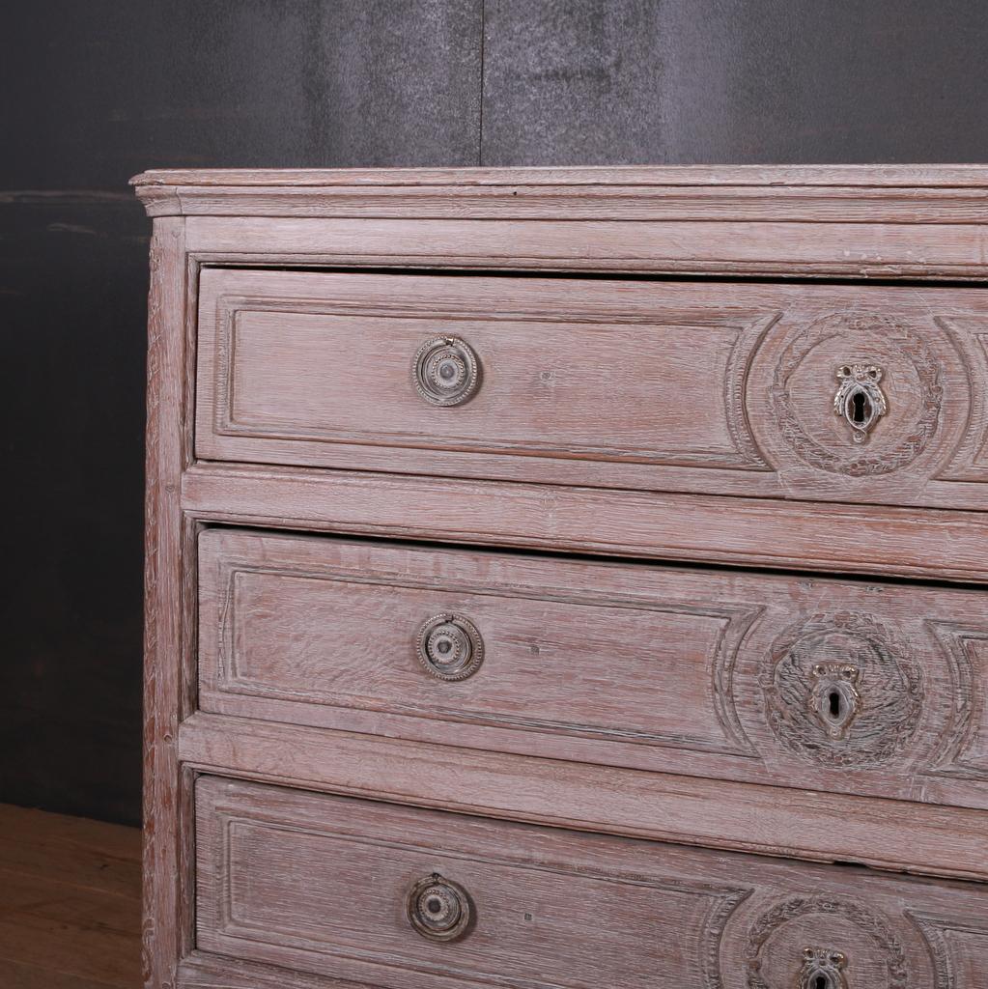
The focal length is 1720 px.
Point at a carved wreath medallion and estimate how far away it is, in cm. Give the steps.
Location: (857, 453)
Endpoints: (776, 419), (940, 370)
Apparent size = sqrt((940 - 776)^2 + (419 - 370)^2) = 171 px
Physical size: about 14.0 cm
Depth = focal length * physical size / apparent size = 1720 * 14.0 / 171 = 140.8 cm
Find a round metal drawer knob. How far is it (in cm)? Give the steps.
Location: (450, 647)
Endpoints: (425, 623), (476, 671)
Apparent size = sqrt((476 - 425)^2 + (671 - 623)^2) = 70 px
Physical size: about 6.1 cm
Depth = focal length * physical size / apparent size = 1720 * 6.1 / 70 = 149.9 cm
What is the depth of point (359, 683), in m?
1.54
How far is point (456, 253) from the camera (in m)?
1.47
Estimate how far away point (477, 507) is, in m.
1.49
